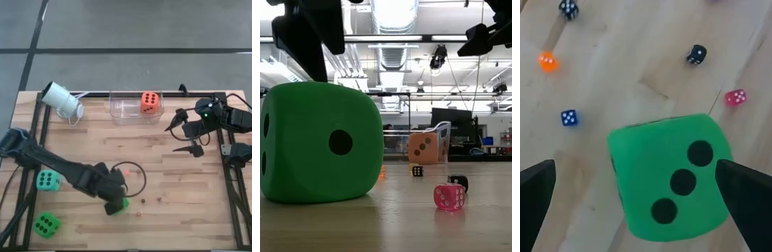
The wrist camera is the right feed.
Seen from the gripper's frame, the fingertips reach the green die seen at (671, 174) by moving 2.4 cm right, 2.1 cm down and 2.8 cm forward.
